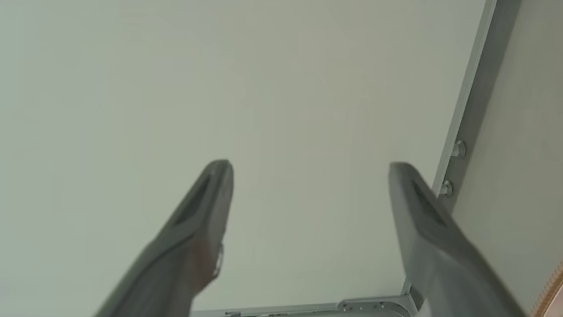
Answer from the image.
[request] Is the point at 287,4 nearer the camera than the point at 330,123, or is it the reverse?
[reply] the point at 287,4
[request] Is the point at 182,73 nearer the camera than the point at 443,141, or is it the reverse?
[reply] the point at 182,73
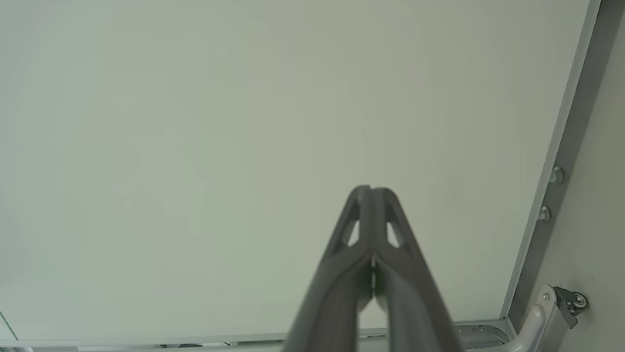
[request] Is the point at 520,33 nearer the camera than the point at 148,123, or is it the reverse?
[reply] the point at 520,33
